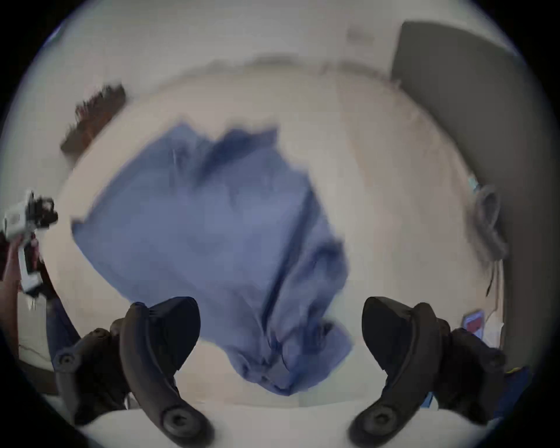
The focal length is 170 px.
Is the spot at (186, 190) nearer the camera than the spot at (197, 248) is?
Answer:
no
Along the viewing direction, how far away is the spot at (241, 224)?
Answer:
23 cm
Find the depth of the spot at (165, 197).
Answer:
26 cm
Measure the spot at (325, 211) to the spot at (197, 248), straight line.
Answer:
19 cm
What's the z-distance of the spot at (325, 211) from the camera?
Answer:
24 cm
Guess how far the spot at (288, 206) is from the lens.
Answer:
24 cm
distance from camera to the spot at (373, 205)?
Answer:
24 cm
